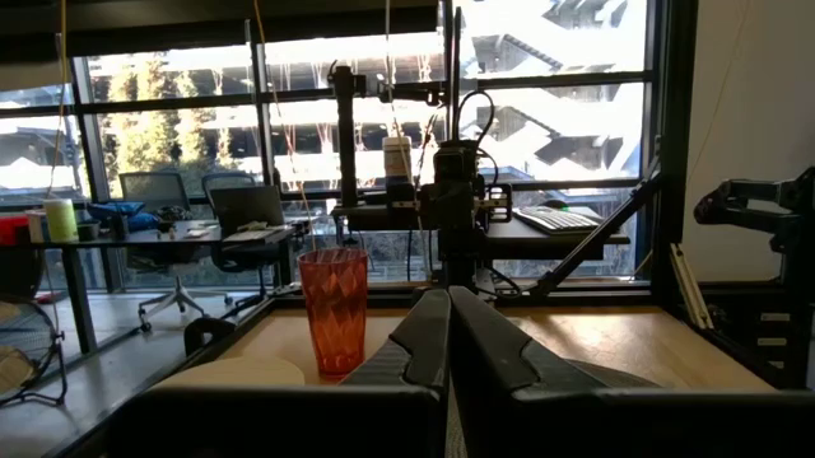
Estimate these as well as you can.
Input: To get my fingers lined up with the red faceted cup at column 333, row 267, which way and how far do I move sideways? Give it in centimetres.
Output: left: 10.7
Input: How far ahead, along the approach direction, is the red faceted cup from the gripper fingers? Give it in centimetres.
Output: 36.1
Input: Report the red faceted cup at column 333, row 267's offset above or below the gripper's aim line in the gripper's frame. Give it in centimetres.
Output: down: 15.6
